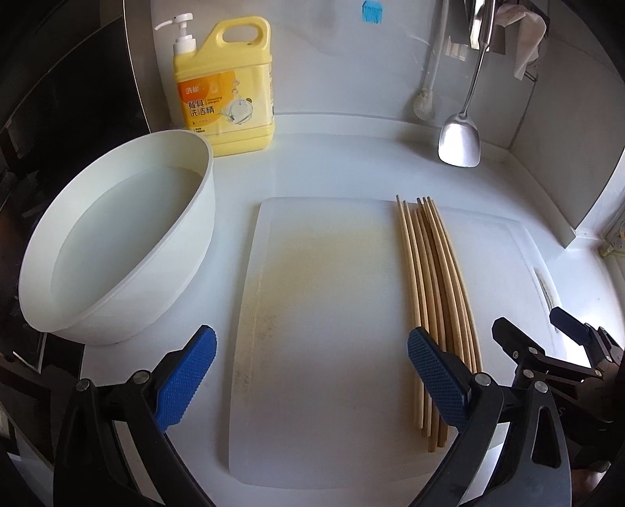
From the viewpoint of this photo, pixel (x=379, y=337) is 172 mm away.
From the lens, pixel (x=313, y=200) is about 260 mm away.
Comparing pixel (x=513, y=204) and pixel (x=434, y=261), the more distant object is pixel (x=513, y=204).
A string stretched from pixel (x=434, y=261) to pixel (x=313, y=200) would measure 144 mm.
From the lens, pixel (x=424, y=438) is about 124 mm away.
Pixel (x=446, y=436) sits 119 mm from the camera.
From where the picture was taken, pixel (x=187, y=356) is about 79 mm away.
